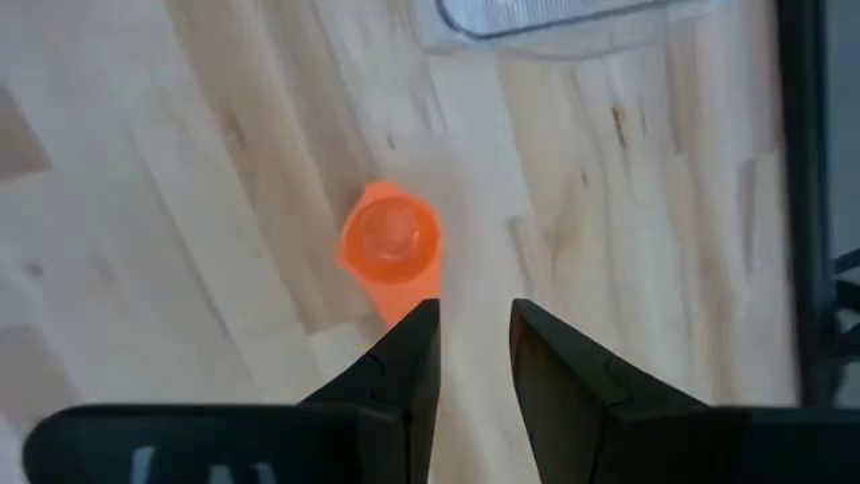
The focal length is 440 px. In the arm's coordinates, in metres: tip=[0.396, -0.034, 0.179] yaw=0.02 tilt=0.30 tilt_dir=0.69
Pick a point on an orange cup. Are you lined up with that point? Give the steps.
Orange cup: pixel (390, 241)
Going straight down, the gripper lands at: (388, 229)
Gap right in the picture ~ 0.002 m
Gap up in the picture ~ -0.008 m
Picture right, in the arm's axes = (cos(yaw), sin(yaw)) = (cos(0.02), sin(0.02)) = (1.000, 0.020)
Picture up, in the arm's axes = (-sin(yaw), cos(yaw)) = (-0.020, 1.000)
Move = gap right * picture right + gap up * picture up = 0.002 * (1.000, 0.020) + (-0.008) * (-0.020, 1.000) = (0.002, -0.008) m
Goal = tip + move = (0.396, -0.034) + (0.002, -0.008) = (0.398, -0.042) m
Distance to move = sqrt(0.002**2 + (-0.008)**2) = 0.008 m
Lined up (within 0.02 m)? 0.008 < 0.02, so yes
